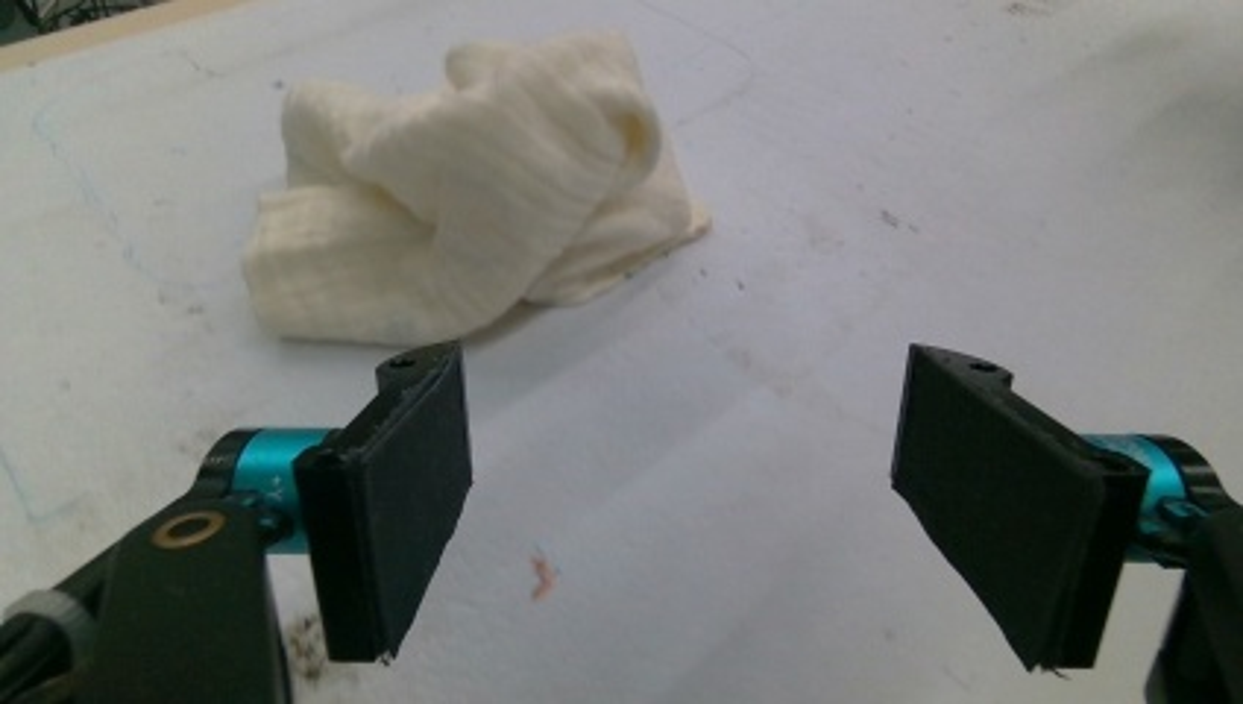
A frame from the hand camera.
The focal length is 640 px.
<question>So how long's the cloth @ (485, 195)?</question>
<answer>129 millimeters.</answer>
<question>What's the distance from my viewpoint to the cloth @ (485, 195)?</question>
<answer>169 millimeters.</answer>
<question>Does the cloth @ (485, 195) fit in 31 millimeters of space side to side? True or false?</question>
<answer>False.</answer>
